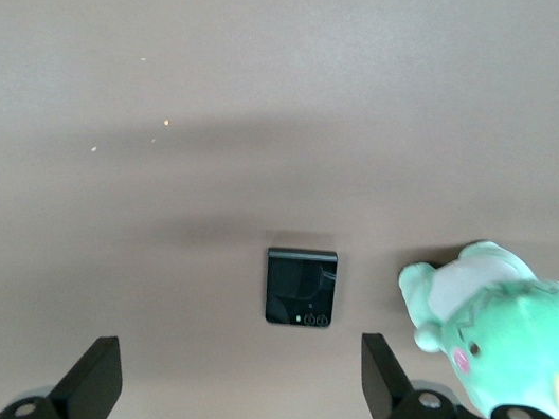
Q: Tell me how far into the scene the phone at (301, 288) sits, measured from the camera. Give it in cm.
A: 43.0
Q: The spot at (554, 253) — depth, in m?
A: 0.408
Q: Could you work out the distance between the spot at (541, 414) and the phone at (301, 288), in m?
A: 0.335
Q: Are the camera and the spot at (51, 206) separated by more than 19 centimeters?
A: Yep
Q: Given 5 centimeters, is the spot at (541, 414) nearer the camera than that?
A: Nope
